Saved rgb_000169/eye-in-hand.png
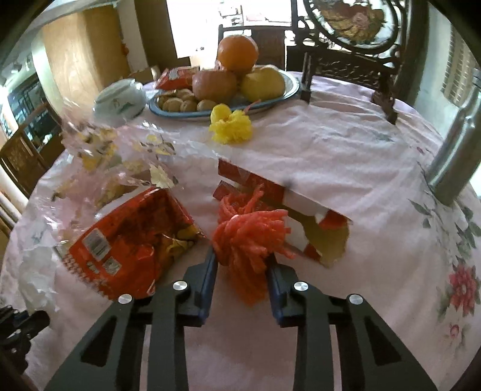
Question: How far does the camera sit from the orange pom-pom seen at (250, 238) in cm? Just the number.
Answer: 10.9

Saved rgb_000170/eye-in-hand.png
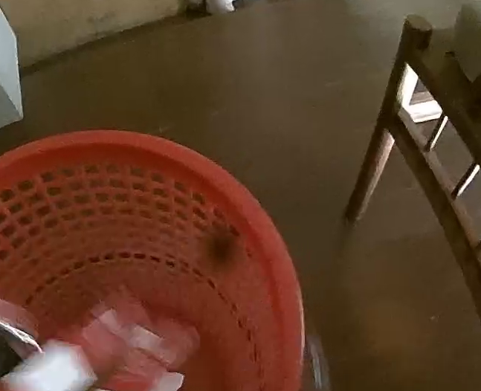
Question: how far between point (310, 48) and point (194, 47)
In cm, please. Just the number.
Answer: 31.1

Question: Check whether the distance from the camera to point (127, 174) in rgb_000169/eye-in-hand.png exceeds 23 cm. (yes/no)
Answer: No.

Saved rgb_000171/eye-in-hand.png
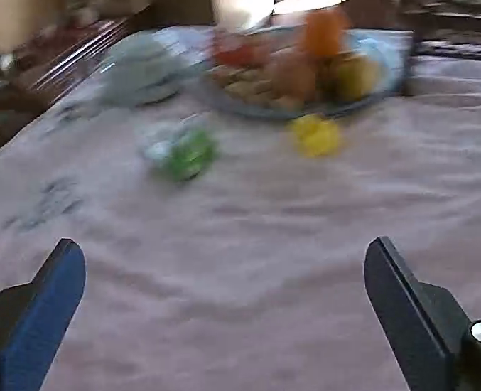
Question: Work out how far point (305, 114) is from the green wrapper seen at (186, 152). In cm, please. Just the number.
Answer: 17.3

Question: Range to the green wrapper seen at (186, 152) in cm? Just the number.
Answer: 49.7

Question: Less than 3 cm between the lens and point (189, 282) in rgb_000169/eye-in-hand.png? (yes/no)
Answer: No.

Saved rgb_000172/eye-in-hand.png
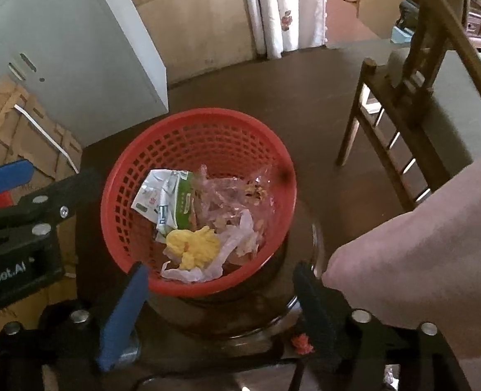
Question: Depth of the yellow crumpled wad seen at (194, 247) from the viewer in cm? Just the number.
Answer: 25.0

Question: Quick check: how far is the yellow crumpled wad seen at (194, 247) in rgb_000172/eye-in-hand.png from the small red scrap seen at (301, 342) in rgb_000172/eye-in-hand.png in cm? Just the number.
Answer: 57.3

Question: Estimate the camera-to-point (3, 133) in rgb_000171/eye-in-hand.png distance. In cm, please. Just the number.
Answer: 192.4

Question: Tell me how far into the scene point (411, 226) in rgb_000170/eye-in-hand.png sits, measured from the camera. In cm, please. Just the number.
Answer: 86.1

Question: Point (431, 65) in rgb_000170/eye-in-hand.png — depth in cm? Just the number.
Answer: 49.7

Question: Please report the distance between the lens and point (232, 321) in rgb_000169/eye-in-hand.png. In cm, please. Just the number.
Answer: 10.9

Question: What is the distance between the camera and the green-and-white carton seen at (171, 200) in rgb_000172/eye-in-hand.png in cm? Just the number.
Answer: 26.8

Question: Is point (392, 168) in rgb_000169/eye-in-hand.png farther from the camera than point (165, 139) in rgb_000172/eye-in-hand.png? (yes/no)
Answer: No.

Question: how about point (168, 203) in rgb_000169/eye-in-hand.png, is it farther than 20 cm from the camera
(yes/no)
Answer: No.

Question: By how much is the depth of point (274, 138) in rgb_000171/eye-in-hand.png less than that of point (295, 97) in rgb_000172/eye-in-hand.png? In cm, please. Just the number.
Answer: 53.1

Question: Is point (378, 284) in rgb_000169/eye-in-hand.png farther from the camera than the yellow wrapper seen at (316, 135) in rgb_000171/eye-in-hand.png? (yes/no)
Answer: No.

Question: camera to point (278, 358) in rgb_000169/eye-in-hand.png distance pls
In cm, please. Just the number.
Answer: 9.0

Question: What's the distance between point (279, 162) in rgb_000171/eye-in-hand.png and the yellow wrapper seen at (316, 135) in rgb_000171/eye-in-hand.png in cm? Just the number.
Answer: 5.3

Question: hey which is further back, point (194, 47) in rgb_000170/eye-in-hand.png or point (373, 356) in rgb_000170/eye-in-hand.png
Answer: point (194, 47) in rgb_000170/eye-in-hand.png

